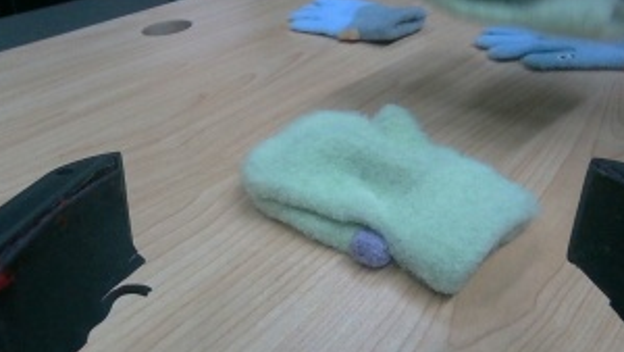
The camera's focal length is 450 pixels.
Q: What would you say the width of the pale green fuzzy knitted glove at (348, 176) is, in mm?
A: 101 mm
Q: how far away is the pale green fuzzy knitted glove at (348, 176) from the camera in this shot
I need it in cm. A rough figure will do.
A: 18 cm
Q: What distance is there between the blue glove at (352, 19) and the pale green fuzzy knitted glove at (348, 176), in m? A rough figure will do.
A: 0.24 m
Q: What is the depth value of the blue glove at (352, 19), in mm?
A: 387 mm
